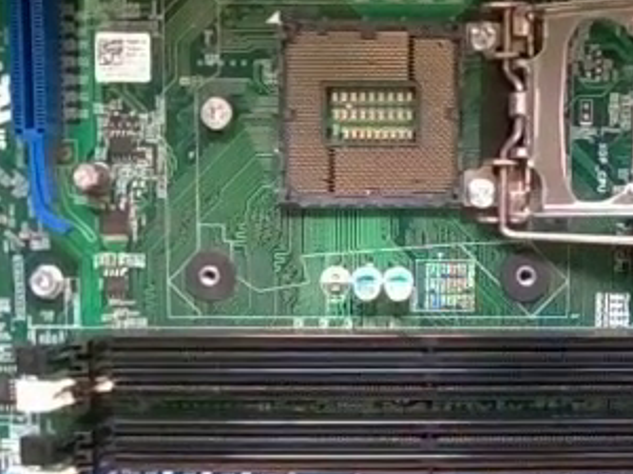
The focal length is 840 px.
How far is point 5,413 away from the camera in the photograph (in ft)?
0.673

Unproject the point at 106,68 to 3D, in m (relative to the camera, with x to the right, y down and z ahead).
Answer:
(-0.049, -0.039, 0.199)

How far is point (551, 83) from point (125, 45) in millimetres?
98

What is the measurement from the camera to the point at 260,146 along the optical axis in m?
0.199

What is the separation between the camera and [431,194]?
0.639 ft

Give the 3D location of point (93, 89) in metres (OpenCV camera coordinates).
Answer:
(-0.052, -0.034, 0.201)

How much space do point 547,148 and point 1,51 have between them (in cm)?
12.9

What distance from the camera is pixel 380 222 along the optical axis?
19.8 cm

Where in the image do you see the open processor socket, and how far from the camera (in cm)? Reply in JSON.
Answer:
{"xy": [370, 108], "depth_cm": 19.6}

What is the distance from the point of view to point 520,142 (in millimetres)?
190

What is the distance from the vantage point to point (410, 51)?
194 mm

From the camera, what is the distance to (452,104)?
0.193 m

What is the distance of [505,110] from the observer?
0.194m

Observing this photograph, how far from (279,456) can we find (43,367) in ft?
0.188
